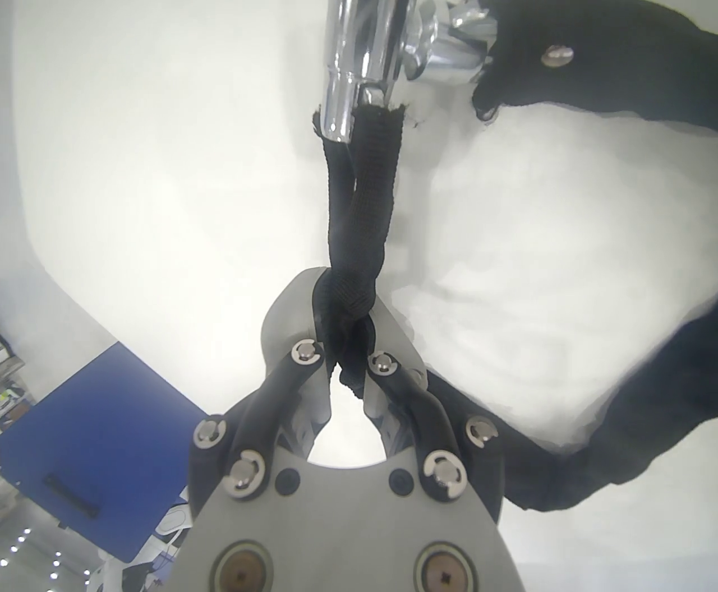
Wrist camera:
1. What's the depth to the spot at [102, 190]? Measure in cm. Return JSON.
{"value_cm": 17.0}
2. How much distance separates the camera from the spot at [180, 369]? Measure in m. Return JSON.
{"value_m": 0.290}
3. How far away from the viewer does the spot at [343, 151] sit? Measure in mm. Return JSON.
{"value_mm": 81}
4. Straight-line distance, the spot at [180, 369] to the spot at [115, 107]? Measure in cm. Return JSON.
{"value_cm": 24.7}
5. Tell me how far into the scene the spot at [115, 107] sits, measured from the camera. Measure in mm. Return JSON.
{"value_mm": 131}
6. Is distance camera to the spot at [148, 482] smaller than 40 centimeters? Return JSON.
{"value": false}
